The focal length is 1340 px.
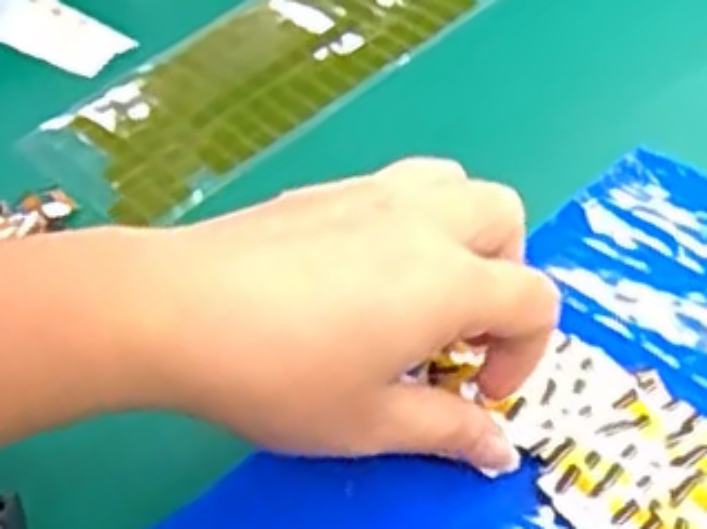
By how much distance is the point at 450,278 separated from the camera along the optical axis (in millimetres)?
332

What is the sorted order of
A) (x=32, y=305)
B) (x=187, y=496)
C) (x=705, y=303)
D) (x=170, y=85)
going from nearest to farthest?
(x=32, y=305) < (x=187, y=496) < (x=705, y=303) < (x=170, y=85)

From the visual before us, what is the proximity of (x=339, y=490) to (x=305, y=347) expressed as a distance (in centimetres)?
7.6

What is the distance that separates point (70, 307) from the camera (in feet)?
0.97

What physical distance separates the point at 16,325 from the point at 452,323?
0.352 ft

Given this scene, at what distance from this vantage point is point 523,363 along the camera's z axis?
38.0 cm

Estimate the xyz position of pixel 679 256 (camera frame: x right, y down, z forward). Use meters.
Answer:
(0.102, -0.002, 0.435)

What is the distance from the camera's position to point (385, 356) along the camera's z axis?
12.90 inches

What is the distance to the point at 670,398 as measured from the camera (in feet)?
1.29

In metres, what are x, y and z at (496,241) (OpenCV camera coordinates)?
(0.038, -0.006, 0.364)

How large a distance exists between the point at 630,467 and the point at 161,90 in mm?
239

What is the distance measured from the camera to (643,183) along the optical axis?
46.0 centimetres

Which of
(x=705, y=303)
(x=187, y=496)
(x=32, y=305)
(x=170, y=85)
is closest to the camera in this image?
(x=32, y=305)

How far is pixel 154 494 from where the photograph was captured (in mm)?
374

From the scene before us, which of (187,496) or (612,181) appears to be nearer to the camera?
(187,496)

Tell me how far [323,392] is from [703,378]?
132 mm

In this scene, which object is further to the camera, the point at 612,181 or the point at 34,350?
the point at 612,181

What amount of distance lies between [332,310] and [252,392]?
2.7 cm

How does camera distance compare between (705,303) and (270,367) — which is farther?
(705,303)

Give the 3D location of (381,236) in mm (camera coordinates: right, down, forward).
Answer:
(7, -7, 334)

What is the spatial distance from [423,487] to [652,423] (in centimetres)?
6.7

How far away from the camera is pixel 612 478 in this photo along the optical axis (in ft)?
1.22

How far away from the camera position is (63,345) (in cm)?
29.7
